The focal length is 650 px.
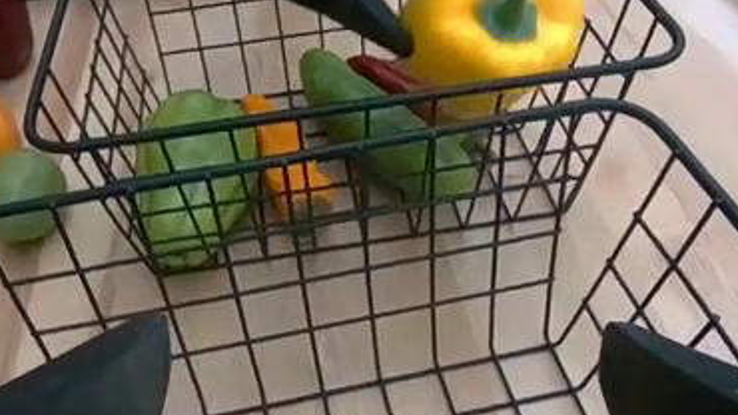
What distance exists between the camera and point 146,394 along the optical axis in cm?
9.2

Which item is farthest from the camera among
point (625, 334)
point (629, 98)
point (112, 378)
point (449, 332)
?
point (629, 98)

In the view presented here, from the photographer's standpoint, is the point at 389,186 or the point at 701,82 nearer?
the point at 389,186

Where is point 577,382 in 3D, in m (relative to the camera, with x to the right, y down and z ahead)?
(0.098, 0.083, 0.309)

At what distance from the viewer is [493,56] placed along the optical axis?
0.285m

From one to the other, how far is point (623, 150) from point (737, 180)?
0.216 ft

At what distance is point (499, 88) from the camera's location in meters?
0.266

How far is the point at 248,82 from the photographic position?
19.07 inches

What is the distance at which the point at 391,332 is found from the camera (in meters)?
0.331

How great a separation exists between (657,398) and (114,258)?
1.089 feet

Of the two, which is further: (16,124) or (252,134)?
(16,124)

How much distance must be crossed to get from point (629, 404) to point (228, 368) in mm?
249

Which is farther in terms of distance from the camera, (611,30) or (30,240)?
(611,30)

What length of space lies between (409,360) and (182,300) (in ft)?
0.415

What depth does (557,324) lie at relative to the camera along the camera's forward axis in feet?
1.088

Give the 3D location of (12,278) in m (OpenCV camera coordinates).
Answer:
(-0.204, 0.041, 0.359)

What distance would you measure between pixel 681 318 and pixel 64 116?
1.364ft

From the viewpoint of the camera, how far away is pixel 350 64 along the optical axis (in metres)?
0.438

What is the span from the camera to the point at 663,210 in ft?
1.254

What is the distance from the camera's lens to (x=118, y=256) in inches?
14.43

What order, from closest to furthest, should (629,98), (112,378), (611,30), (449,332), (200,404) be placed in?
(112,378)
(200,404)
(449,332)
(629,98)
(611,30)

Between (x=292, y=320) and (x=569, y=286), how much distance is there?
147 mm

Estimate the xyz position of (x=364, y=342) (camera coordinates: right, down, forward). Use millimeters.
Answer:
(-3, 68, 327)
